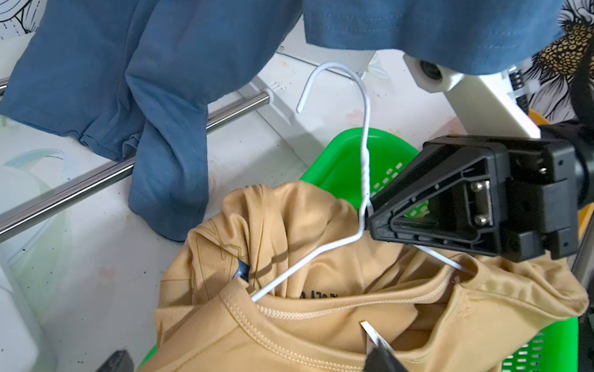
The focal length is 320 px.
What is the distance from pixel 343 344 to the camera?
0.207m

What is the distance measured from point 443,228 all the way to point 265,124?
29.3cm

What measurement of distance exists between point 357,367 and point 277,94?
0.336m

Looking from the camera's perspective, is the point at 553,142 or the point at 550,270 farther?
the point at 550,270

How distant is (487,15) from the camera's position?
0.154 m

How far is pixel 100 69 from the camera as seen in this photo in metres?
0.374

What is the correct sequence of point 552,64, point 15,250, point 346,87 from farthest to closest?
point 552,64 → point 346,87 → point 15,250

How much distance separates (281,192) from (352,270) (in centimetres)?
7.6

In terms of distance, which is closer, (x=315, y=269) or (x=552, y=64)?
(x=315, y=269)

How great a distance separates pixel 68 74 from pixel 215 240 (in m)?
0.307

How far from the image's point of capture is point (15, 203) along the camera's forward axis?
0.293 metres

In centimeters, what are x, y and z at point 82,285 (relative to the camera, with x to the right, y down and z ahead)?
(-20.4, 8.8, 27.9)

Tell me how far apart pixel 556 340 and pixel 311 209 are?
0.246m

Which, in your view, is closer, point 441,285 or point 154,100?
point 441,285

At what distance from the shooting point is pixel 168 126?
0.325 metres

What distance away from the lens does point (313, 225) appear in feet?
0.785

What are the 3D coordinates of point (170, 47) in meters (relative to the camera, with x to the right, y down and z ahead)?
(-0.114, -0.115, 0.272)

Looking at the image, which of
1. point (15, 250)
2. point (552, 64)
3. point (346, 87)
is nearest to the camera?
point (15, 250)

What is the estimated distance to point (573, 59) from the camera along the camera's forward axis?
0.623 meters

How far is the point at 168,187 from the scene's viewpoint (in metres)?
0.328

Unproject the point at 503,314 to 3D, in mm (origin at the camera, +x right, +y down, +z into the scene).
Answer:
(147, 87, 256)

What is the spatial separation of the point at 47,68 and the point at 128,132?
0.385ft

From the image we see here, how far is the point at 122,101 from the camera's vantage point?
14.38 inches
